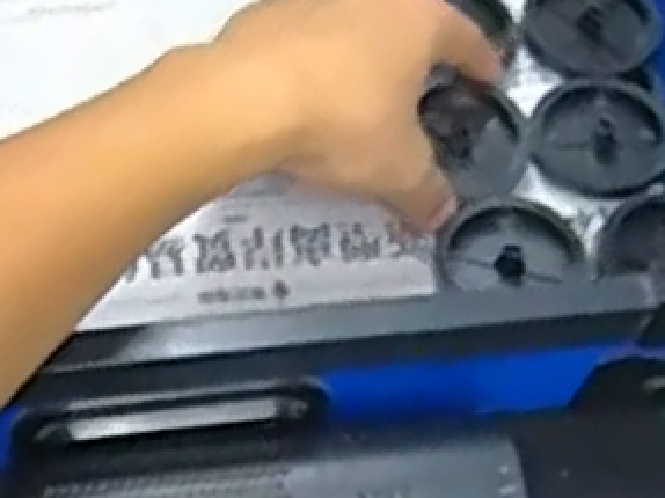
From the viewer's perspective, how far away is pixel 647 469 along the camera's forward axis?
1.891ft

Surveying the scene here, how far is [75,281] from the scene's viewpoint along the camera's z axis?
1.492ft

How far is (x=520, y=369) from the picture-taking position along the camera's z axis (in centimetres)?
54.4

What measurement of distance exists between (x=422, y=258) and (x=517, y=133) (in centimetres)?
6.9

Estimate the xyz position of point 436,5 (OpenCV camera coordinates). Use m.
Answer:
(0.035, -0.083, 0.532)

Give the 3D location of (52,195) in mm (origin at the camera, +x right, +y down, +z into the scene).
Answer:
(-81, -15, 442)

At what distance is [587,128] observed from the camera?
2.003 ft

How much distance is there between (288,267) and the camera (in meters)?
0.57

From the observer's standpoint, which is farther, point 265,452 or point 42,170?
point 265,452

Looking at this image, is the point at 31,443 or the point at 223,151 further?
the point at 31,443

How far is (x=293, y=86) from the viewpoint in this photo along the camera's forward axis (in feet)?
1.58

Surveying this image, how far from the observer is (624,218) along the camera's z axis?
0.59 metres

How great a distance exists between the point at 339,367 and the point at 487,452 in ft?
0.18

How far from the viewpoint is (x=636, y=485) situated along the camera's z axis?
573 millimetres

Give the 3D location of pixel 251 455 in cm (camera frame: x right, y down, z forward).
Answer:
(-2.7, 6.8, 50.6)

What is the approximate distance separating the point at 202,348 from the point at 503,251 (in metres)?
0.13

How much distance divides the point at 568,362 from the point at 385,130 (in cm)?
11.0

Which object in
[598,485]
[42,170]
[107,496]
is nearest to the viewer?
[42,170]

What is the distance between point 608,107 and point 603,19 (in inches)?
2.01

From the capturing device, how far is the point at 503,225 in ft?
1.89

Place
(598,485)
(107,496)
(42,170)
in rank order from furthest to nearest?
(598,485), (107,496), (42,170)

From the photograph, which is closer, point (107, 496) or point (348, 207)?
point (107, 496)

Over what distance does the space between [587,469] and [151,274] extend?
0.568 ft
